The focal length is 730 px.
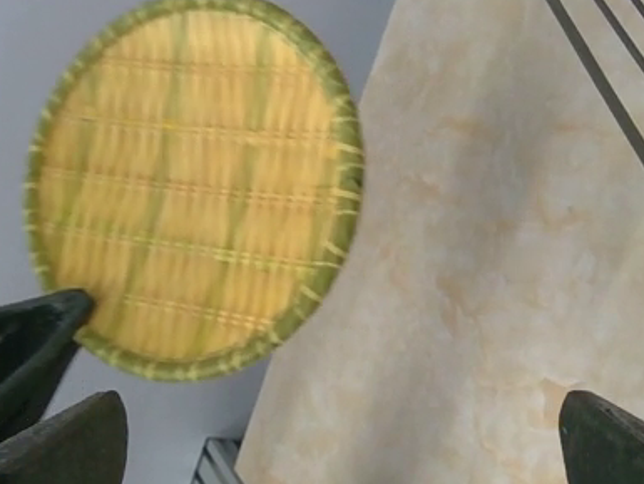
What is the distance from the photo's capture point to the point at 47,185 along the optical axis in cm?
36.6

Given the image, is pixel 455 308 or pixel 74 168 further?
pixel 455 308

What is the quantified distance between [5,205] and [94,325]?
0.313 metres

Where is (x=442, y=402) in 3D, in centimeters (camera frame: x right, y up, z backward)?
(8.2, -10.9, -48.1)

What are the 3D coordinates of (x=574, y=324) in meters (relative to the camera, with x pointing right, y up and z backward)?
(0.145, -0.047, -0.403)

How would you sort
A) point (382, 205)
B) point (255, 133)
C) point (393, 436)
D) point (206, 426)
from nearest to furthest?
point (255, 133) → point (393, 436) → point (382, 205) → point (206, 426)

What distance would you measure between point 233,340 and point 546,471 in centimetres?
20.3

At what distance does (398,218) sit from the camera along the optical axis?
569 millimetres

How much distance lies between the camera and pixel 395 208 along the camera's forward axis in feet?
1.886

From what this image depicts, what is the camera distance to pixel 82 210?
1.184 feet

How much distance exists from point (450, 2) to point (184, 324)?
367mm

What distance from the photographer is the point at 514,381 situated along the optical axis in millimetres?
432

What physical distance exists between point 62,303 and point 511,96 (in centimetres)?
31.7

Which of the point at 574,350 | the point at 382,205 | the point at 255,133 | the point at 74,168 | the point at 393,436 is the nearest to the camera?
the point at 255,133

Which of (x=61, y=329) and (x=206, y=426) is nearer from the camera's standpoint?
(x=61, y=329)

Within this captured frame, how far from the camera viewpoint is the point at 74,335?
0.343m

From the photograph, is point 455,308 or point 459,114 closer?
point 455,308

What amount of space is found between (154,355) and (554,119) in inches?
11.19

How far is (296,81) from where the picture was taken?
0.322 meters

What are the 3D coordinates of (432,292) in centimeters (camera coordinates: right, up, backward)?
(8.0, -3.6, -51.5)

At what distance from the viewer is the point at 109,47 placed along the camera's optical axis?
0.360 meters

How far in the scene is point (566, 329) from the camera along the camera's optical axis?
1.336ft

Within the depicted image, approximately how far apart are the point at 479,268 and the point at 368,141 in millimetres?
192
